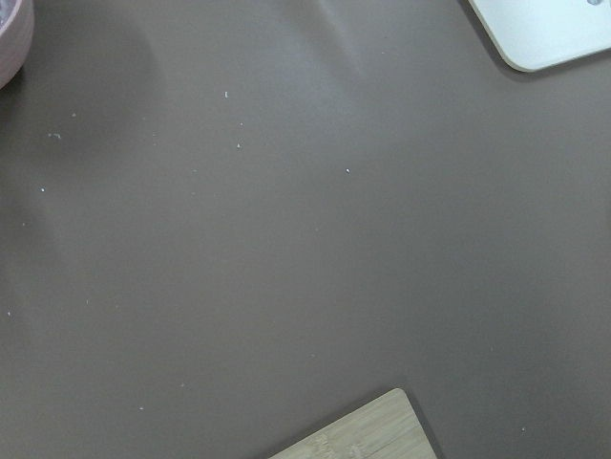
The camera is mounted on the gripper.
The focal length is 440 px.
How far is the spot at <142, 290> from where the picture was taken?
0.388m

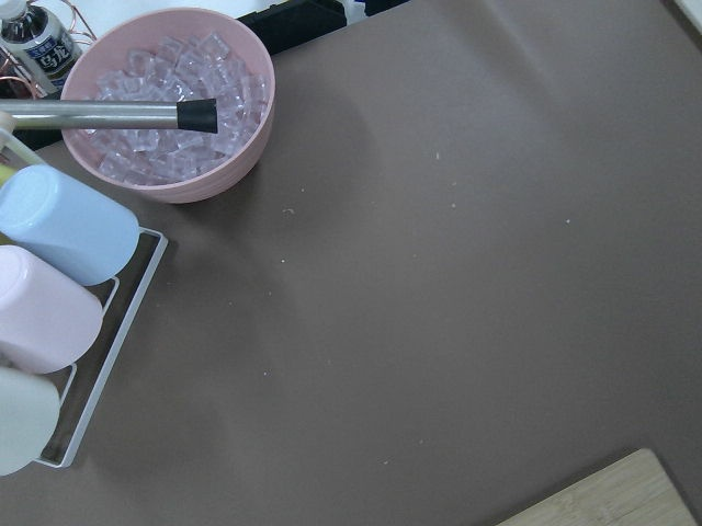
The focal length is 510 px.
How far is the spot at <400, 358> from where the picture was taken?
0.471m

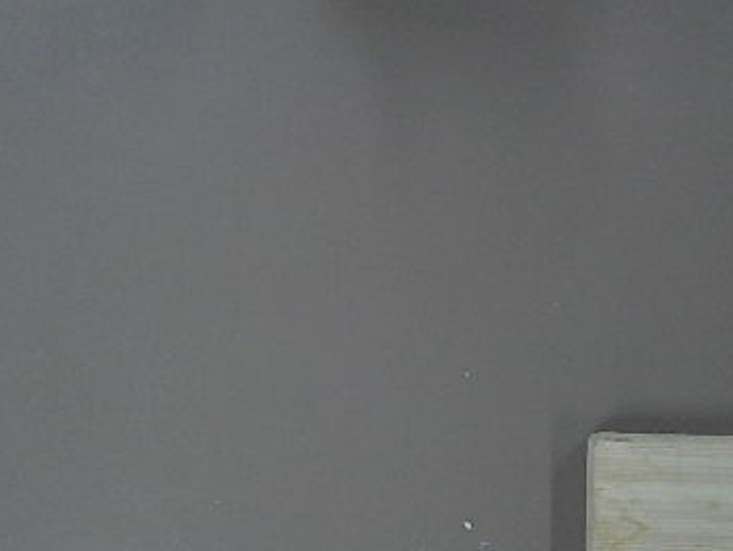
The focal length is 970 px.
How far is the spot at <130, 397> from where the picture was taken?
0.392m

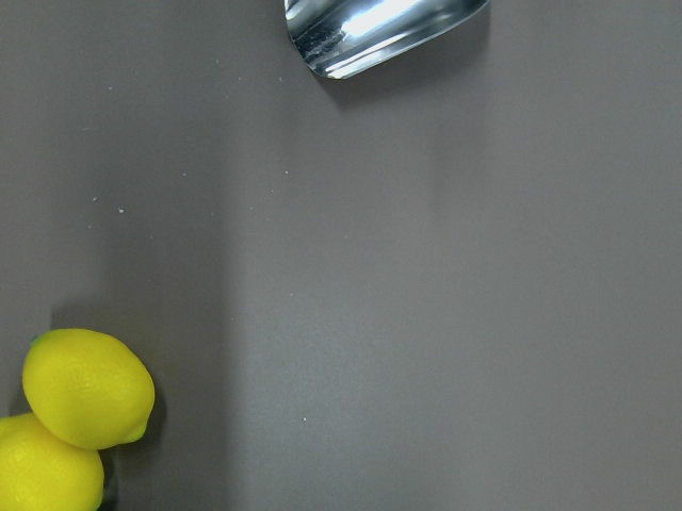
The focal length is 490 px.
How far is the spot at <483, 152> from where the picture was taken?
0.343m

